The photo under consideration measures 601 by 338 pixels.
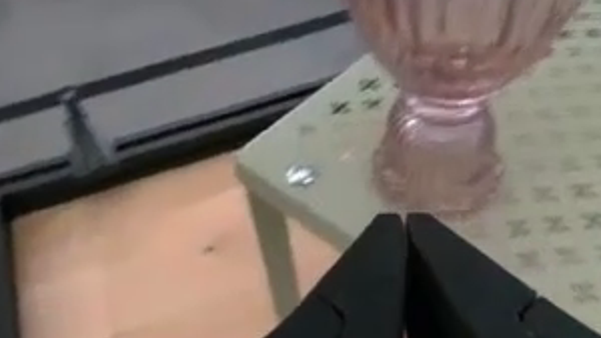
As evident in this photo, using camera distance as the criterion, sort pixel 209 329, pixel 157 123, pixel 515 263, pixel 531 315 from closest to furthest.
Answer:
pixel 531 315 → pixel 515 263 → pixel 209 329 → pixel 157 123

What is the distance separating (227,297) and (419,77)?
0.707 feet

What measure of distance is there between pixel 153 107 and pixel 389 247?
1.710 meters

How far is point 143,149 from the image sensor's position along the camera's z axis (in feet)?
1.313

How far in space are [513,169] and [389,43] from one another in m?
0.083

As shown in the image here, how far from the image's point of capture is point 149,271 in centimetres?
35.8

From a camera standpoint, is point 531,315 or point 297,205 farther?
point 297,205

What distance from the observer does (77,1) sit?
212.8 cm

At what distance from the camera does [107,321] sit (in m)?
0.338

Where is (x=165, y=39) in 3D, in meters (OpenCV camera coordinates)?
(-0.402, -0.391, 1.947)

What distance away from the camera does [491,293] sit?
0.075 meters

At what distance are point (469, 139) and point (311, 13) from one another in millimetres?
1885

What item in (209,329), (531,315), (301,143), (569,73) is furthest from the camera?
(209,329)

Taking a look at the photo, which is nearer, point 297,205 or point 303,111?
point 297,205

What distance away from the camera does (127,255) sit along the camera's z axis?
366mm

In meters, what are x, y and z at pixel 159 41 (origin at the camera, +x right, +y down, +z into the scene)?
(-0.418, -0.384, 1.940)

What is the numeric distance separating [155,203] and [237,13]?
5.621 feet

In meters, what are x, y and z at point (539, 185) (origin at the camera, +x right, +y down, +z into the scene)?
(0.077, 0.005, 0.206)

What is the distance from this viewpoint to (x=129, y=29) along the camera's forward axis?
199.0 cm

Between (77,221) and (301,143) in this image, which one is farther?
(77,221)

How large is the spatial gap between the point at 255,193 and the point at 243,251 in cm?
15.0

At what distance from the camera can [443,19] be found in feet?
0.453

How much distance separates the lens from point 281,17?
6.541ft
